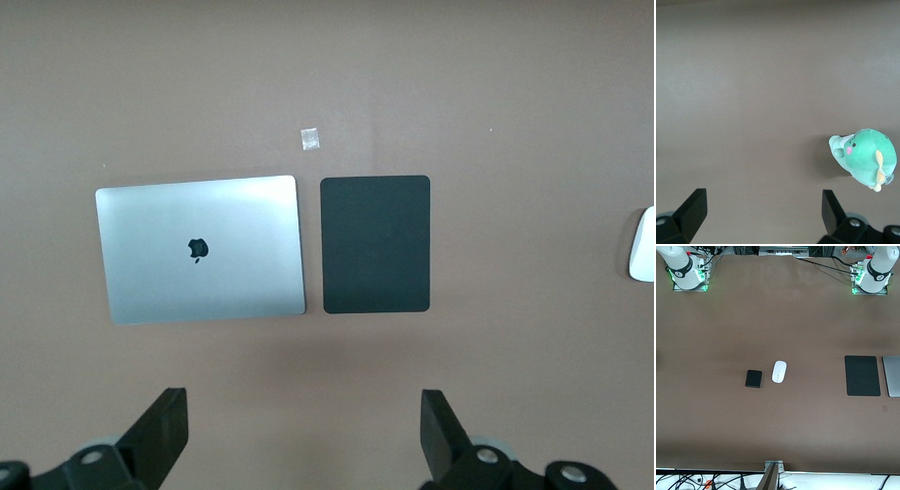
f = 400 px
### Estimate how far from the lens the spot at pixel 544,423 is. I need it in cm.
62.7 centimeters

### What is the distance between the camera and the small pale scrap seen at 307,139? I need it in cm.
58.3 centimeters

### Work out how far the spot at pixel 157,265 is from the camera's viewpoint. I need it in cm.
60.4 centimeters

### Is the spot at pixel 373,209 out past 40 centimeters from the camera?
yes

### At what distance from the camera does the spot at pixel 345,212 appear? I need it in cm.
59.4 centimeters

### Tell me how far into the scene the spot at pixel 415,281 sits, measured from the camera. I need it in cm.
60.4 centimeters

